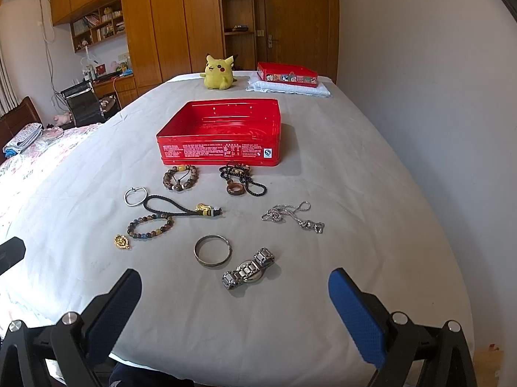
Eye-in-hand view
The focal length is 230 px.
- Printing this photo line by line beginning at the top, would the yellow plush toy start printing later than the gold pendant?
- no
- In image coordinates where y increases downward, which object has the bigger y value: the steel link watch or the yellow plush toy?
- the steel link watch
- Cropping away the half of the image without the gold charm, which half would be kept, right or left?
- left
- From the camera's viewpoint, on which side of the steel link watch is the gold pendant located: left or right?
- left
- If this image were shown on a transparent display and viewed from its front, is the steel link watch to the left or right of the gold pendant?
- right
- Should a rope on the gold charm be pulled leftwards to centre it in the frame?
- no
